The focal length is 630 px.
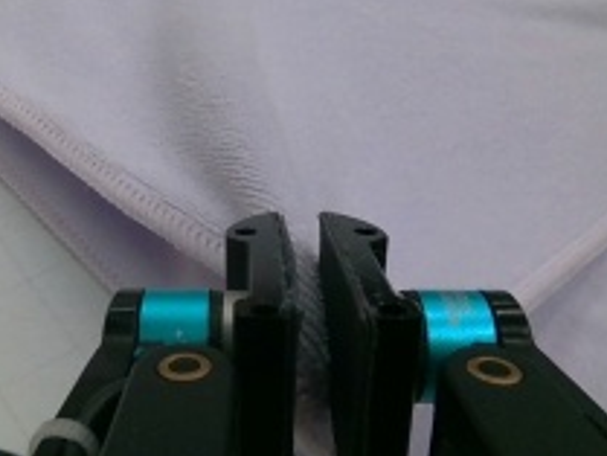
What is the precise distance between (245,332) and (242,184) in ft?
0.26

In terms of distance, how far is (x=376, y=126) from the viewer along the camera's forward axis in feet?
0.69

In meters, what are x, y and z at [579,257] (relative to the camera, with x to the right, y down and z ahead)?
(0.080, 0.009, 0.192)

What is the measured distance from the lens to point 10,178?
0.17 m

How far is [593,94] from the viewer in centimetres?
25.4

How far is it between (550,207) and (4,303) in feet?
0.53

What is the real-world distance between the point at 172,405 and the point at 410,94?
18.4 cm

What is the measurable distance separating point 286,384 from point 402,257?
0.326 feet

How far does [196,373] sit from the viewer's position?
0.07 m

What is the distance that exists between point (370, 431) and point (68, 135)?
11.7 cm

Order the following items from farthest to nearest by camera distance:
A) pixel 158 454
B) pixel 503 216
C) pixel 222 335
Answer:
pixel 503 216 > pixel 222 335 > pixel 158 454

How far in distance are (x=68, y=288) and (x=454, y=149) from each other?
0.13 metres

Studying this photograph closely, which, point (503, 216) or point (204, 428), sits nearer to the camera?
point (204, 428)

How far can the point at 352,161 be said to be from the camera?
0.20 meters

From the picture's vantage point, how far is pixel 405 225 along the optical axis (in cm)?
18.4

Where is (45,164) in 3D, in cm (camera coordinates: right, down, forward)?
(-7.5, -1.8, 17.5)

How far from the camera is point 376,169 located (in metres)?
0.20

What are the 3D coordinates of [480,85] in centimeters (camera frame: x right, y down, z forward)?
(6.4, -5.2, 24.1)

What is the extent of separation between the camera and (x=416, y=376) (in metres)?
0.08

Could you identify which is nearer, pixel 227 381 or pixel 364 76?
pixel 227 381

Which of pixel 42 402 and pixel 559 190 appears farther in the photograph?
pixel 559 190

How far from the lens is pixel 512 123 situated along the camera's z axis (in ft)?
0.76

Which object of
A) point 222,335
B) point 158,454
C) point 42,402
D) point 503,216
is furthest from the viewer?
point 503,216
